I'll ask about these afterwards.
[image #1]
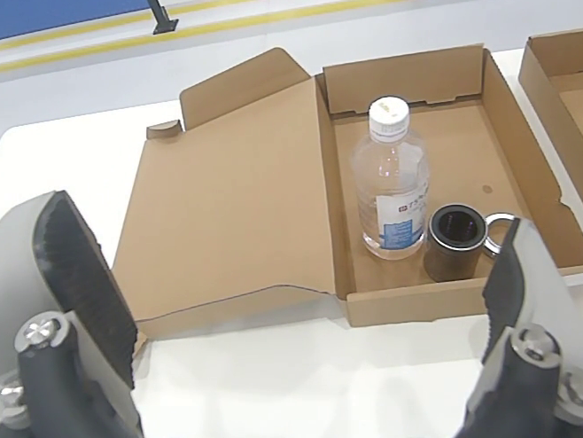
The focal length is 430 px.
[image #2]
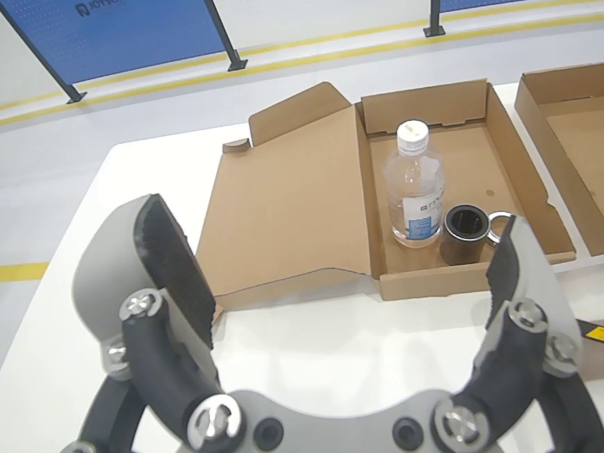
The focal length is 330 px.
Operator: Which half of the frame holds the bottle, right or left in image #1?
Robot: right
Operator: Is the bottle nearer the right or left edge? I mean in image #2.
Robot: right
